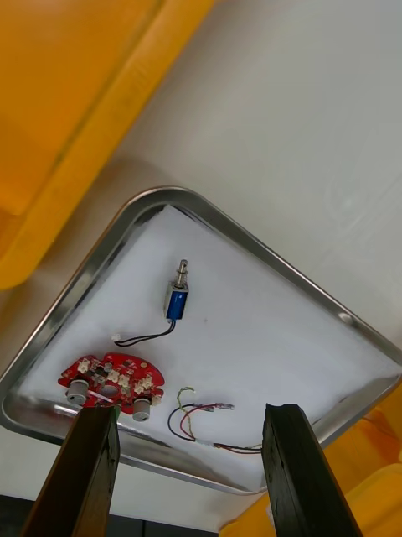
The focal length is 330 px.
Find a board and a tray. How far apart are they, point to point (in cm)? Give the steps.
Board: at (113, 382), depth ≈ 29.8 cm
Tray: at (268, 256), depth ≈ 24.9 cm
Offset across the image ≈ 17.2 cm
Depth offset = 29.8 − 24.9 = 4.9 cm
Straight-line distance = √(offset across the image² + depth offset²) = √(17.2² + 4.9²) = 17.9 cm
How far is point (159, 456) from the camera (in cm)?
35.2
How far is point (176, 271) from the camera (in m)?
0.270
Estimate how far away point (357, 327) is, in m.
0.311
